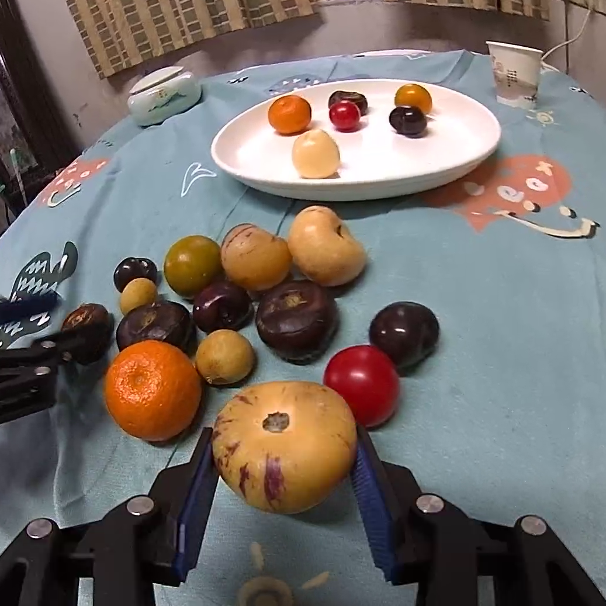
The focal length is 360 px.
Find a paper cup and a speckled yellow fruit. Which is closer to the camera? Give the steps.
Paper cup: pixel (511, 75), depth ≈ 26.3 cm
Speckled yellow fruit: pixel (283, 437), depth ≈ 9.8 cm
Comparison: 9.8 < 26.3
Closer to the camera: speckled yellow fruit
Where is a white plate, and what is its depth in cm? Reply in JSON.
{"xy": [384, 162], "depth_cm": 25.4}
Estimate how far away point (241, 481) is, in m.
0.095
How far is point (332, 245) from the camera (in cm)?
17.3
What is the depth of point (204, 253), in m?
0.198
